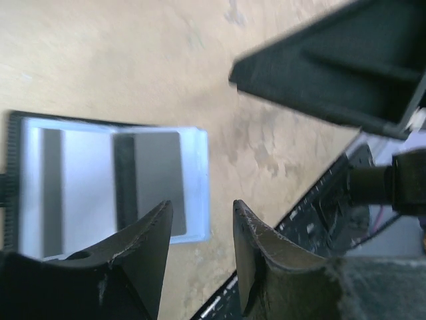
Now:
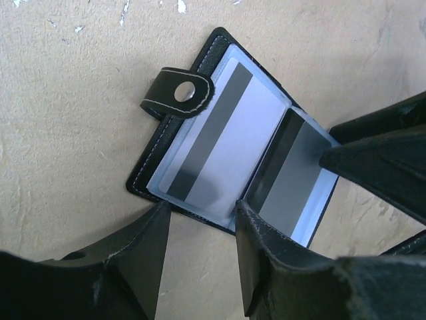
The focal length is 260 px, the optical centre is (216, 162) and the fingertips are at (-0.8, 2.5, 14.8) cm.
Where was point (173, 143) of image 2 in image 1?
[20, 218]
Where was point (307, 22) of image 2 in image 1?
[106, 63]
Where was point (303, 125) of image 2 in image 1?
[136, 137]
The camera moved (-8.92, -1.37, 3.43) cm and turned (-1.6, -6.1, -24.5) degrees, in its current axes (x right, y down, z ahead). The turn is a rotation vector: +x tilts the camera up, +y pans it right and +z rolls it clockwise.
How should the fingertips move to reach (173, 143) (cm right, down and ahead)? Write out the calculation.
Match in image 1: (20, 218)
Lens distortion: small
Corrected for the turn = (20, 218) rotated by (1.6, 6.1, 24.5) degrees = (56, 133)
Parallax in x = 56 − 173 = -117 px
Pixels from centre = 56 − 216 = -160 px
Depth = (focal length × move right − pixels from centre × move ahead) ÷ parallax = (260 × (-8.92) − (-160) × 3.43) ÷ (-117) = (-2319.2 − (-548.8)) ÷ (-117) = -1770.4 ÷ (-117) = 15.1 cm
Right of the camera = (x − centre x) × depth ÷ focal length = (173 − 216) × 15.1 ÷ 260 = -2.5 cm
Down from the camera = (y − centre y) × depth ÷ focal length = (143 − 162) × 15.1 ÷ 260 = -1.1 cm
From the fingertips = (right, down, depth) − fingertips = (-2.5, -1.1, 15.1) − (-0.8, 2.5, 14.8) = (-1.7, -3.6, 0.3) cm
Between the fingers? no
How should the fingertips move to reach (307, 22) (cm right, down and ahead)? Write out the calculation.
Match in image 1: (106, 63)
Lens distortion: small
Corrected for the turn = (106, 63) rotated by (1.6, 6.1, 24.5) degrees = (186, 27)
Parallax in x = 186 − 307 = -121 px
Pixels from centre = 186 − 216 = -30 px
Depth = (focal length × move right − pixels from centre × move ahead) ÷ parallax = (260 × (-8.92) − (-30) × 3.43) ÷ (-121) = (-2319.2 − (-102.9)) ÷ (-121) = -2216.3 ÷ (-121) = 18.3 cm
Right of the camera ≈ 6.5 cm
Down from the camera ≈ -10.0 cm
From the fingertips = (right, down, depth) − fingertips = (6.5, -10.0, 18.3) − (-0.8, 2.5, 14.8) = (7.3, -12.5, 3.5) cm
Between the fingers? no
